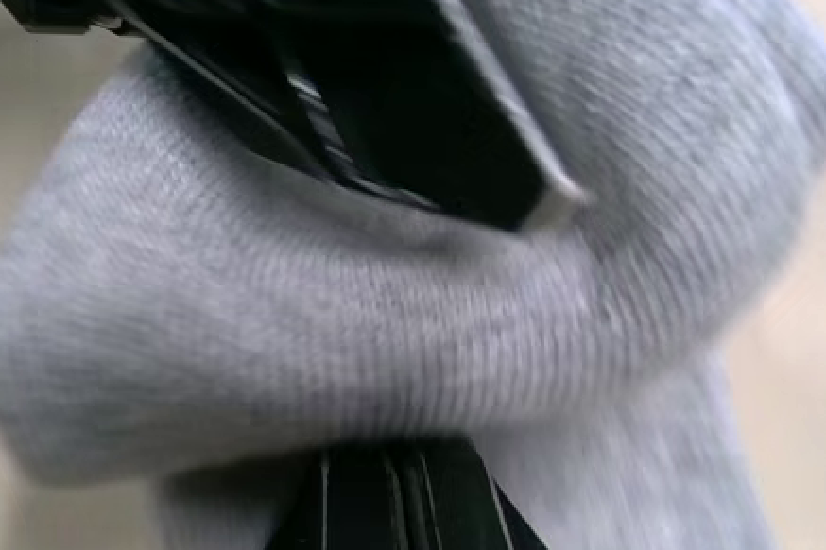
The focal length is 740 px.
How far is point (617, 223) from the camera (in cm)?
6.9
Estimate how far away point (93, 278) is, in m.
0.073
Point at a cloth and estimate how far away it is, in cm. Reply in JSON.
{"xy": [199, 314], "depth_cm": 7.2}
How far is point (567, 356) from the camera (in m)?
0.072
